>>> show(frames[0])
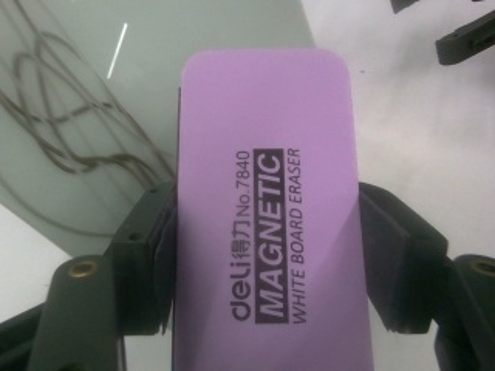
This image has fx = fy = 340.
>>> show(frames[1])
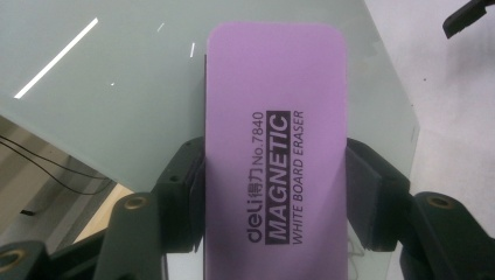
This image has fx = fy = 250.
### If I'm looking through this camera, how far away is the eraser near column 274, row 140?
0.086 m

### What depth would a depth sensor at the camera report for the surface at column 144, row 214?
0.063 m

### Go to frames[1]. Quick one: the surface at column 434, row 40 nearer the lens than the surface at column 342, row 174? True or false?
False

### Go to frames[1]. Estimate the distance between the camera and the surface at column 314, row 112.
0.087 m

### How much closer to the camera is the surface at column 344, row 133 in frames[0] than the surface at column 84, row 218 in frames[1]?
1.194 m

